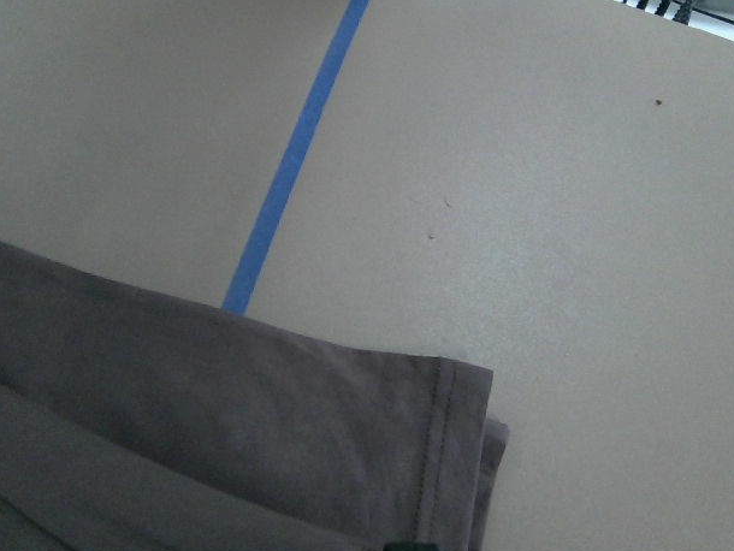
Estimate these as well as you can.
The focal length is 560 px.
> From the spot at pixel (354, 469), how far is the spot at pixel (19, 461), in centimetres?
12 cm
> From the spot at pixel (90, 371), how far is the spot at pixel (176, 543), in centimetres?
7 cm
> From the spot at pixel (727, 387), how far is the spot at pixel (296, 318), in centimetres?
20 cm
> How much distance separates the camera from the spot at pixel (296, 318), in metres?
0.24 m
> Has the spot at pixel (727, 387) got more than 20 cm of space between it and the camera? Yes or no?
yes
